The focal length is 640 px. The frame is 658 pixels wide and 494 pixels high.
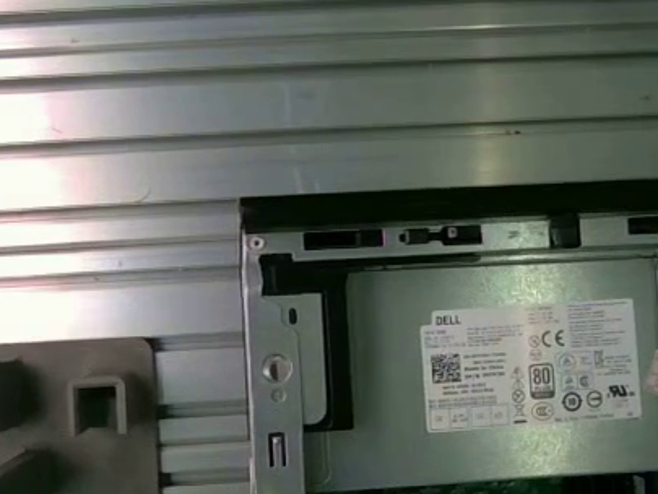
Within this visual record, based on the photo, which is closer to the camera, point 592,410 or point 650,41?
point 592,410

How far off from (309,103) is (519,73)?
13.0cm

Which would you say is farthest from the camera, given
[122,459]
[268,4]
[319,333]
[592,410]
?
[268,4]

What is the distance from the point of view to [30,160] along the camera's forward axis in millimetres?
371

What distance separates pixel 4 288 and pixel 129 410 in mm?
109

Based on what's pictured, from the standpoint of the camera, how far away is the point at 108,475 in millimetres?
350

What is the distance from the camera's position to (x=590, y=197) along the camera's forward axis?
0.229m

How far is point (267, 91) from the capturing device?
395 millimetres

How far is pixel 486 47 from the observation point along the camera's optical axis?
0.417 m

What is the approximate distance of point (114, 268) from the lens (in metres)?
0.370

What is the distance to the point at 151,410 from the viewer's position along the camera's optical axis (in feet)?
1.176

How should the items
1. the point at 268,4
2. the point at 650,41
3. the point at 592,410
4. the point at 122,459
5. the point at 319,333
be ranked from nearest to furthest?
the point at 319,333, the point at 592,410, the point at 122,459, the point at 268,4, the point at 650,41

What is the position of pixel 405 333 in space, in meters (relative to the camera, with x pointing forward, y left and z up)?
(0.227, -0.026, -0.031)

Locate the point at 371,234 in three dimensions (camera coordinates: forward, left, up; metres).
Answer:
(0.220, -0.014, 0.004)

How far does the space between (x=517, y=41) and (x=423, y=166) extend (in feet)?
0.322

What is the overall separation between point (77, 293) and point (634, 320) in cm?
28.6

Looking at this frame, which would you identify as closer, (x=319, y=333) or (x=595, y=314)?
(x=319, y=333)

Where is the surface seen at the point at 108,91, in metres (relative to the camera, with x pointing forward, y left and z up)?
(0.382, 0.133, 0.093)

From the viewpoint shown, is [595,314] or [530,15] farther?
[530,15]

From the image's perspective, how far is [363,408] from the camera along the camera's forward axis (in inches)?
8.73

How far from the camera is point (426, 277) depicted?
0.230m

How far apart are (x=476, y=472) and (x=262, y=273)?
0.336 feet

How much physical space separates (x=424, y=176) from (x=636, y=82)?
0.476 ft
